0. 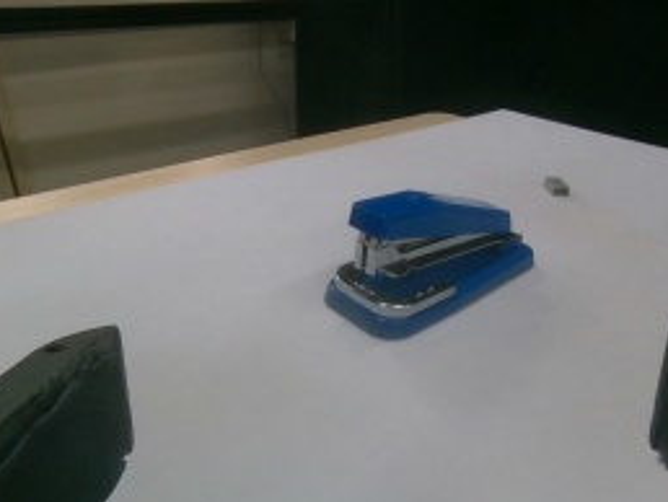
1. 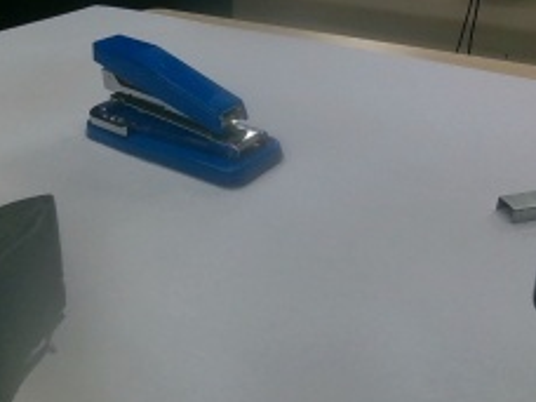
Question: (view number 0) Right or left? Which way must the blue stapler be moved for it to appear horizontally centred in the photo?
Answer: left

